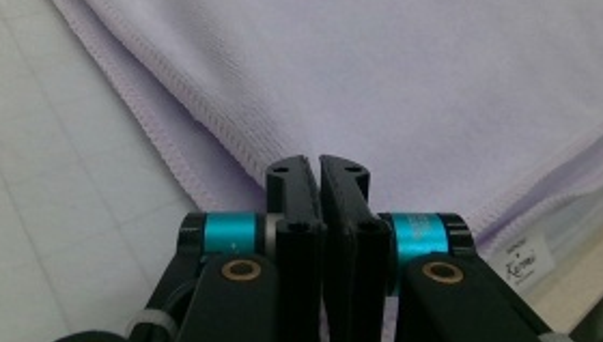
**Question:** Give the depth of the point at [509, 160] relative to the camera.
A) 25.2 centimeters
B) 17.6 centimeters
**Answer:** B

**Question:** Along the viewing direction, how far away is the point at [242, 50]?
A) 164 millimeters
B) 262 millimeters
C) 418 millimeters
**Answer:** A

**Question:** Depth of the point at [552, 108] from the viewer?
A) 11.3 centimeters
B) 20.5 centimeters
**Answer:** B

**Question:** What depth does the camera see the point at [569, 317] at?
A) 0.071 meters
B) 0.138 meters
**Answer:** B

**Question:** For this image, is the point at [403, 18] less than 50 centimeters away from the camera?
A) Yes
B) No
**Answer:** A

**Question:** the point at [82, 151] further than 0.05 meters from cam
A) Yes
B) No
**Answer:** A

